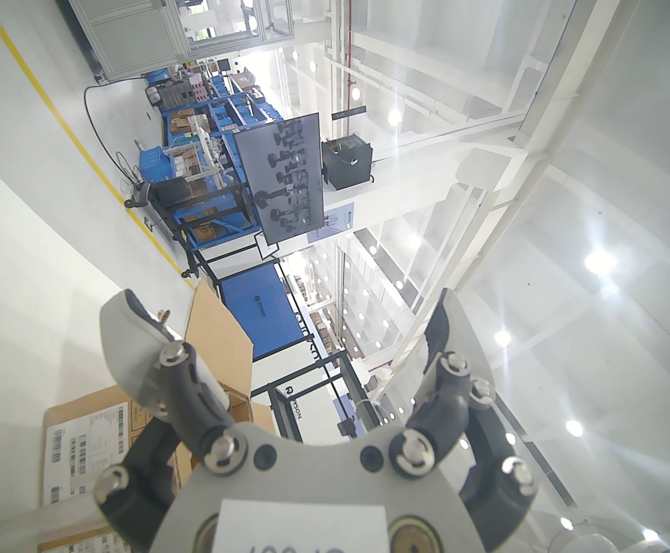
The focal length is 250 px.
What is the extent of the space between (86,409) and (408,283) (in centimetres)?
657.8

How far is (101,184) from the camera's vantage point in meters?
1.718

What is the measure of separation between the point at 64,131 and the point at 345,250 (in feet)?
18.466

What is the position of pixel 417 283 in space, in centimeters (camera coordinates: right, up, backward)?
(247.4, -4.7, -635.1)

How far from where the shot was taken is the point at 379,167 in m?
3.864

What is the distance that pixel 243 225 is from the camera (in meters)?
3.148

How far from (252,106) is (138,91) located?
6.020 ft

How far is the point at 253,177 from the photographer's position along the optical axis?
2514 millimetres

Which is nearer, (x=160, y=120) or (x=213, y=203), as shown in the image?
(x=213, y=203)

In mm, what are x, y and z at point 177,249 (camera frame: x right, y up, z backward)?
(-1647, 371, -2853)

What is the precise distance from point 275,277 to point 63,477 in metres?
3.706

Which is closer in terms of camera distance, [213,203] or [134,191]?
[134,191]

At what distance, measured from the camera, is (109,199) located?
177.6cm

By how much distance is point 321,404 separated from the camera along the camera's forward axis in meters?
2.927

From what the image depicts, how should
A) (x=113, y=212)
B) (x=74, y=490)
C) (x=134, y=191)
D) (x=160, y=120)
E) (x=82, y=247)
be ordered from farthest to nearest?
(x=160, y=120) → (x=134, y=191) → (x=113, y=212) → (x=82, y=247) → (x=74, y=490)

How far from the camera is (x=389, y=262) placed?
6350 millimetres

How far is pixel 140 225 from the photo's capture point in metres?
2.135

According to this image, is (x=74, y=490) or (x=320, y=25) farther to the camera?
(x=320, y=25)

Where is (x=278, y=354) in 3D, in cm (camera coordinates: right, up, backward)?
(-54.5, -96.1, -329.7)

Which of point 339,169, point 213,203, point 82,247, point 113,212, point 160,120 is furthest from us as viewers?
point 160,120

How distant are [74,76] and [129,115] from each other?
1.106 m

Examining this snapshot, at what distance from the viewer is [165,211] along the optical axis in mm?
2369

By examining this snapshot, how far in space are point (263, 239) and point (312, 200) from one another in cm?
84.1
